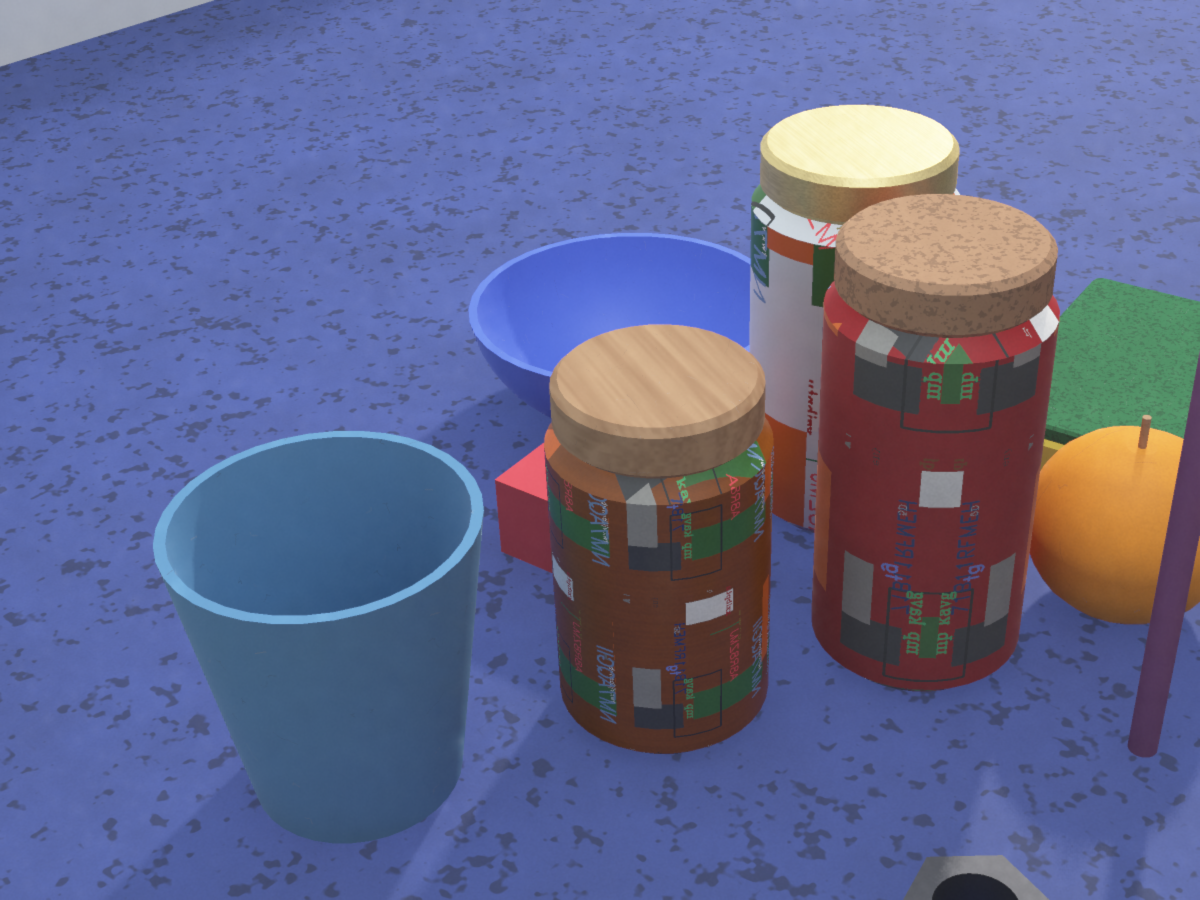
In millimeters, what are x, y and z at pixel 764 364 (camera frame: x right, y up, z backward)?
(52, 27, -527)

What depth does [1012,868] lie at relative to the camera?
40.7 centimetres

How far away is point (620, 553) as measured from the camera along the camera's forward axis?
425 mm

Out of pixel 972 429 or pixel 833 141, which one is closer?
pixel 972 429

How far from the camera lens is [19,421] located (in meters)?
0.631

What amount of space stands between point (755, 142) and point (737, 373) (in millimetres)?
419

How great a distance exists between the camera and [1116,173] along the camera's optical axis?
77.7 cm

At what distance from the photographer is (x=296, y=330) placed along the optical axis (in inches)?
26.82

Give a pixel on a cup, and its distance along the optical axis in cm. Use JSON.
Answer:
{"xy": [348, 679], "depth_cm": 40.3}

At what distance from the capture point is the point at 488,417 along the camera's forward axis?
0.620m

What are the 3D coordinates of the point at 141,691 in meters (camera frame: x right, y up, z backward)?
(-0.137, -0.072, -0.499)

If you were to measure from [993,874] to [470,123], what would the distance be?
550 millimetres

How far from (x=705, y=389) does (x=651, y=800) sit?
116 mm

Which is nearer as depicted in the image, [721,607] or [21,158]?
[721,607]

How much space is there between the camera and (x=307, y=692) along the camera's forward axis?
0.404 m

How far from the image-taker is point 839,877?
42.9 centimetres

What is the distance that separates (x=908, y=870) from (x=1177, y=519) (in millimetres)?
112

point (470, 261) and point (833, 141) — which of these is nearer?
point (833, 141)
